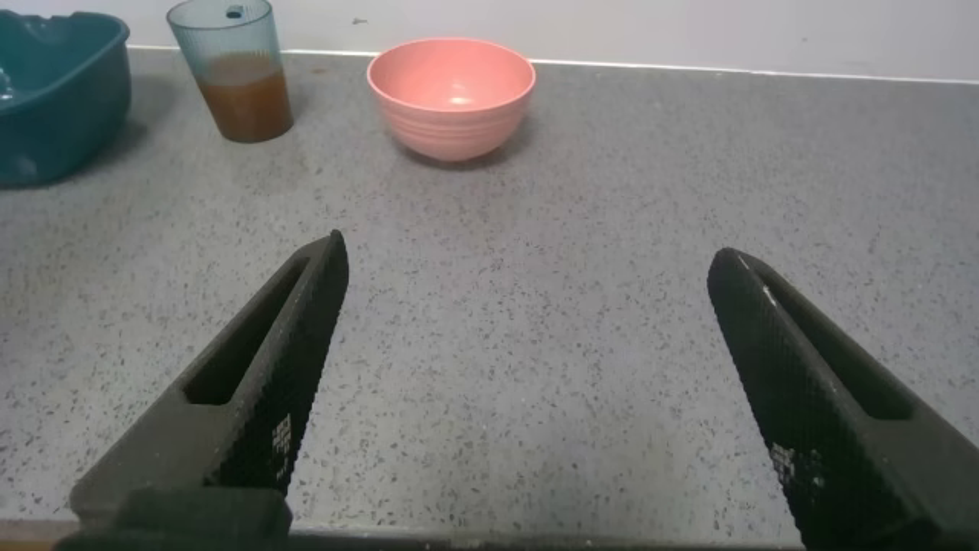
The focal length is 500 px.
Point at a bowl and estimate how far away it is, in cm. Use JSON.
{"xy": [452, 94], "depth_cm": 50.4}
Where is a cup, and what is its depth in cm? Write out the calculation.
Position in the image: (231, 68)
Opposite edges: (193, 76), (281, 60)
Apparent size = sqrt((281 - 193)**2 + (76 - 60)**2) = 89 px
Physical size ~ 7.6 cm
Depth = focal length * physical size / apparent size = 500 * 7.6 / 89 = 42.7 cm
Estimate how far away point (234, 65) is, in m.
0.421
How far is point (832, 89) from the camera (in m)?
0.597
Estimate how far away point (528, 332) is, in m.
0.330
